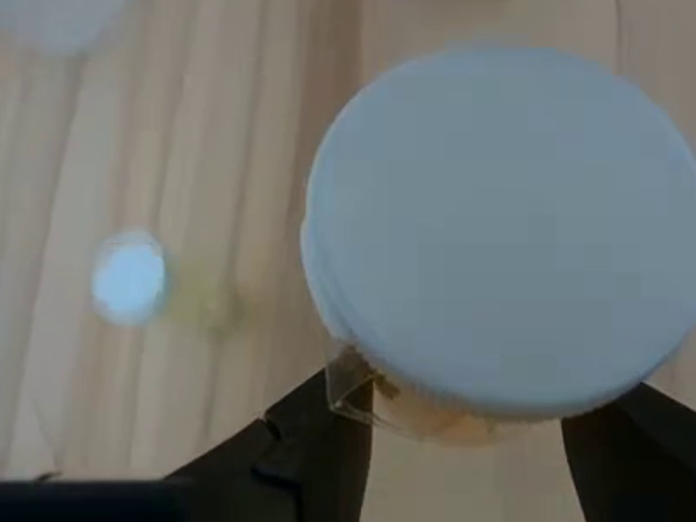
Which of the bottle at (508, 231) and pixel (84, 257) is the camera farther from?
Pixel (84, 257)
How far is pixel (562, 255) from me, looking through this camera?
About 0.060 m
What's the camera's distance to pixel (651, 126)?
About 0.064 m
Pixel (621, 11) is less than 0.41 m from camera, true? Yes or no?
Yes
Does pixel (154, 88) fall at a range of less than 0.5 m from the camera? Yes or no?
Yes
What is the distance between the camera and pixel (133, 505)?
About 0.037 m
